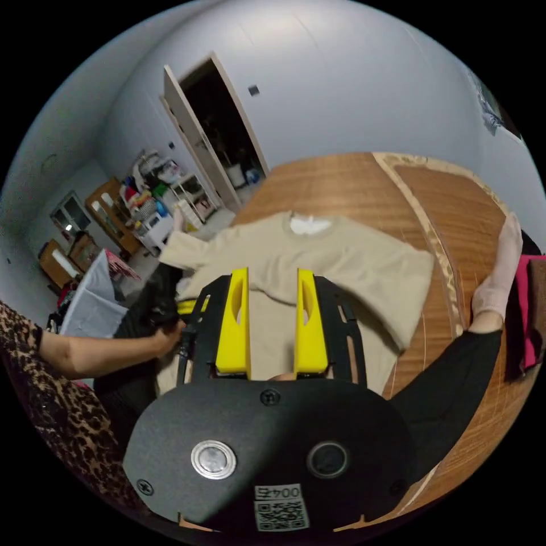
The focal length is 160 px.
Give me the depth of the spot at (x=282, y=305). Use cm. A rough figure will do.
38 cm
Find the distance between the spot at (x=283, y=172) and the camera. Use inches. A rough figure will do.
40 in
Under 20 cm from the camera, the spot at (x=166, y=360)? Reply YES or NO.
NO
